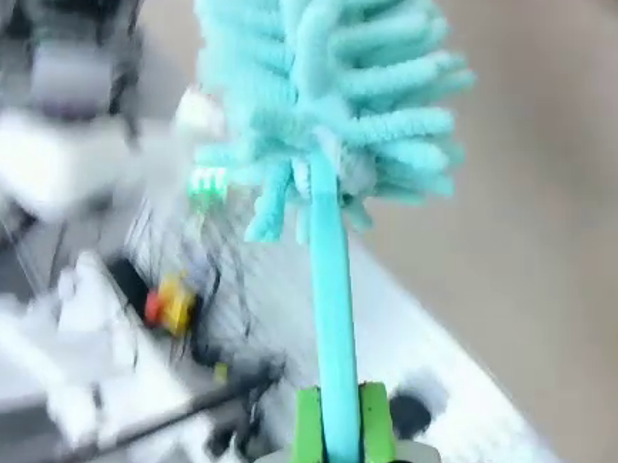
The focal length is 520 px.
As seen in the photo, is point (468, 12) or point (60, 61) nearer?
point (468, 12)

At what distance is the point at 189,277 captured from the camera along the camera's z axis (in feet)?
3.228

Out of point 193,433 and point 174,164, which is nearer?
point 174,164

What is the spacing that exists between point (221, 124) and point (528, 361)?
0.646 meters

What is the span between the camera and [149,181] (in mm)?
797

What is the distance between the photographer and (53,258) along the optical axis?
2948 millimetres

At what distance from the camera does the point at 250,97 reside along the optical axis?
14.7cm

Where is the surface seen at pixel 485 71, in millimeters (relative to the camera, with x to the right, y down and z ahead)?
(177, -164, 483)

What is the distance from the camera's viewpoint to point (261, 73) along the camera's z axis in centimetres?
15.0

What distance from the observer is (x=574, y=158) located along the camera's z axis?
439mm

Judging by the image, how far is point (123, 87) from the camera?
2.264 m

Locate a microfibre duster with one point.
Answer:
(330, 69)

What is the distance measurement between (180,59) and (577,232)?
0.611m

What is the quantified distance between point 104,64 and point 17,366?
1751mm

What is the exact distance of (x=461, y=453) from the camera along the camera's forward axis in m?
0.677

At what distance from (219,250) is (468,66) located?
0.578 metres

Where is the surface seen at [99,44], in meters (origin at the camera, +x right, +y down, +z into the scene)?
(-0.957, -0.860, 2.116)

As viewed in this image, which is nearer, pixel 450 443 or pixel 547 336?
pixel 547 336
